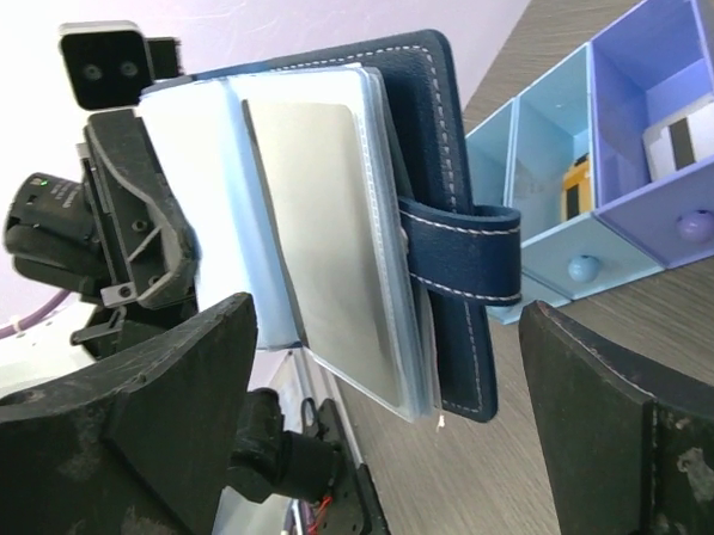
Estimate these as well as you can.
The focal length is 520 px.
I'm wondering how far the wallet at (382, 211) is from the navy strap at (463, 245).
~21mm
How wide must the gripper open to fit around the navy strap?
~25mm
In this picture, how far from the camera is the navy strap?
~113mm
